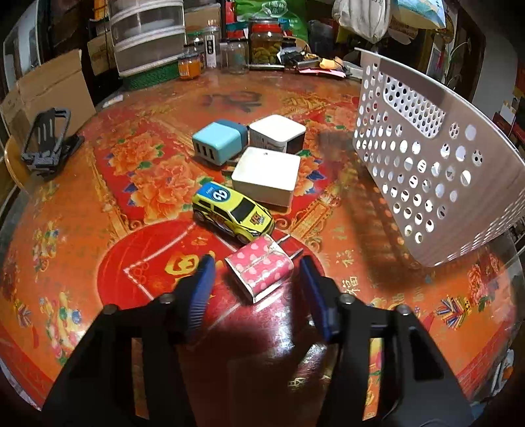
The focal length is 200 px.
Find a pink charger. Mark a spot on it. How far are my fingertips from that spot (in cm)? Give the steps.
Where the fingertips would meet: pixel (256, 259), depth ≈ 13.1 cm
Pink charger: pixel (261, 273), depth ≈ 10.2 cm
Ahead = object depth - fingertip depth = 10.2 - 13.1 = -2.9 cm
Right of the fingertips ≈ 0.3 cm
Down from the fingertips ≈ 0.0 cm
Distance = √(ahead² + right² + down²) = √((-2.9)² + 0.3² + 0.0²) = 2.9 cm
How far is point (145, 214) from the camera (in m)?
0.17
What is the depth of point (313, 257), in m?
0.14
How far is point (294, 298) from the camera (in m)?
0.12
